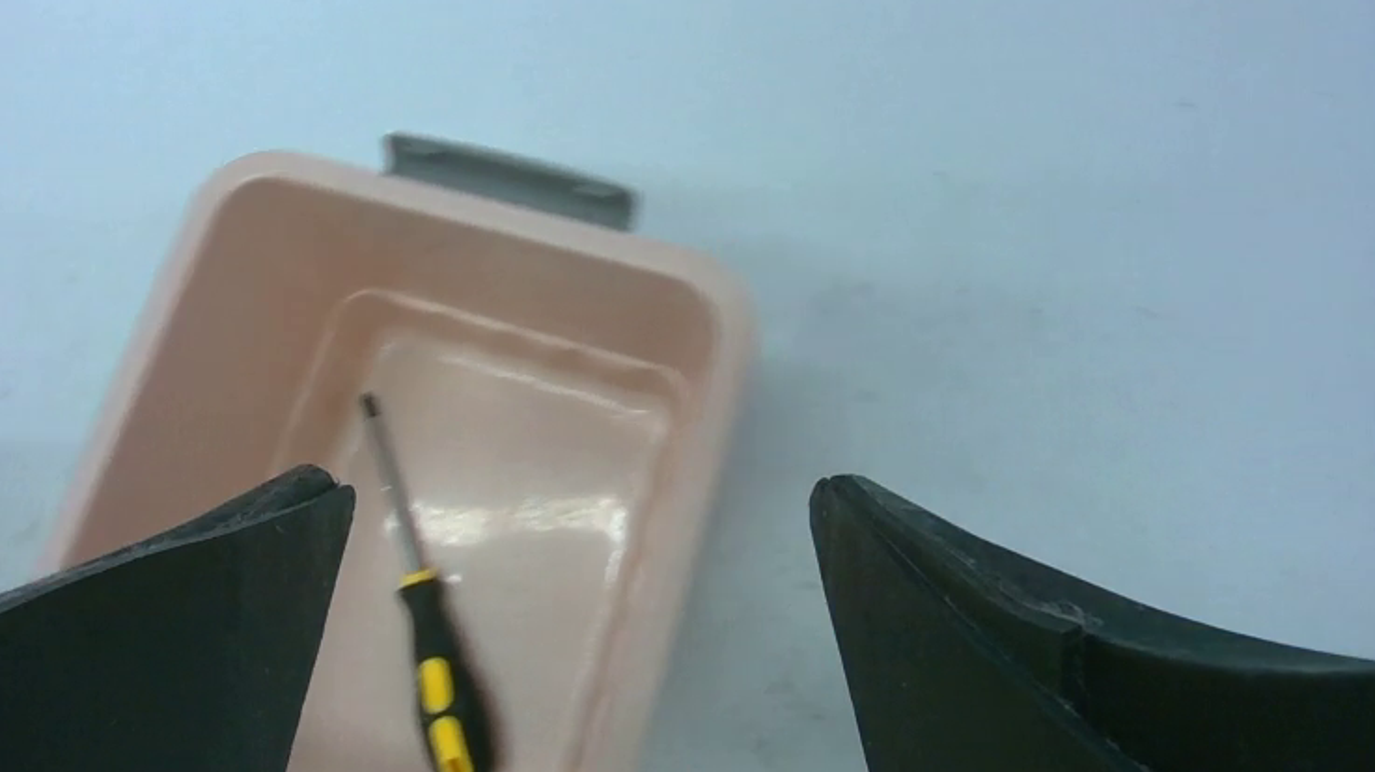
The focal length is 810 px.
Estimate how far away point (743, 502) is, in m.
0.40
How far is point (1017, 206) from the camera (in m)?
0.42
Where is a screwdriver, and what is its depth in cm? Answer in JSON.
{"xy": [450, 709], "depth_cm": 35.8}
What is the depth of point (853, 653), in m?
0.13
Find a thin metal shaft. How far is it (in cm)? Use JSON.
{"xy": [379, 439], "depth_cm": 41.3}
